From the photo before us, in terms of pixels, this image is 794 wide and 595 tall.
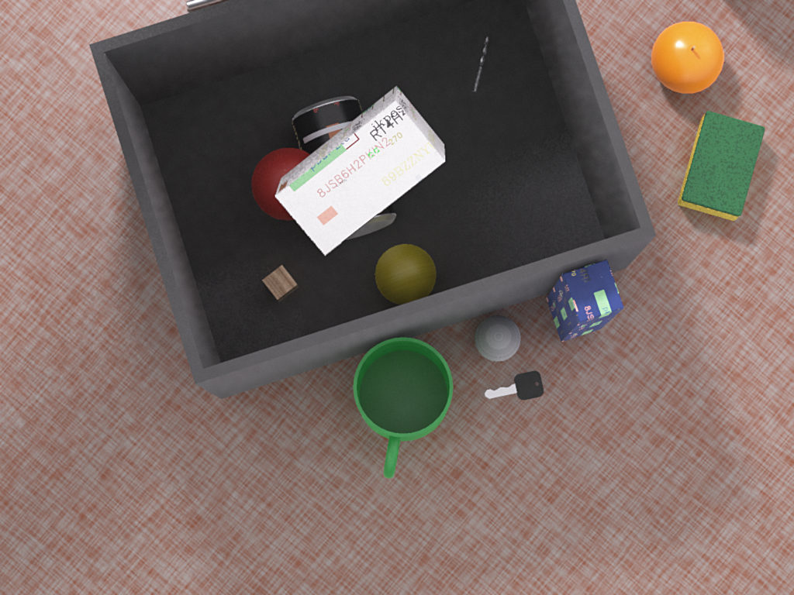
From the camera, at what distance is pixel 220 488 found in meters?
1.763

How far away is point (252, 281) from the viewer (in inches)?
70.14

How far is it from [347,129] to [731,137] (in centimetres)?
37.5

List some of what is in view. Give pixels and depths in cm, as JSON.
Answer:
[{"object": "sponge", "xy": [721, 166], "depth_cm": 176.1}, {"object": "block", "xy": [280, 283], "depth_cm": 175.8}]

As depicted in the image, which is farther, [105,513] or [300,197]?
[105,513]

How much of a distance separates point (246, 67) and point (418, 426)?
1.232 feet

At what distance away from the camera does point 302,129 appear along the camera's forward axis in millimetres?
1742

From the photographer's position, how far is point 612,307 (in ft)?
5.210

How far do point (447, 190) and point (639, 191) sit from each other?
0.269 m

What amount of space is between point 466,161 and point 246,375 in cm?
32.6

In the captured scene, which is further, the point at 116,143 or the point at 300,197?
the point at 116,143

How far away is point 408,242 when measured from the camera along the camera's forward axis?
1785 mm

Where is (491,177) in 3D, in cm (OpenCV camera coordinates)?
(8.9, -11.4, 179.1)

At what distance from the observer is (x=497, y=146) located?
179.5cm

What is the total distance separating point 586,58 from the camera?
1.582 meters

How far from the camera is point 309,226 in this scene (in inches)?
63.76

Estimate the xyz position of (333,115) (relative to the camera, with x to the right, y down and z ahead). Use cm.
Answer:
(-5.9, -16.7, 173.2)
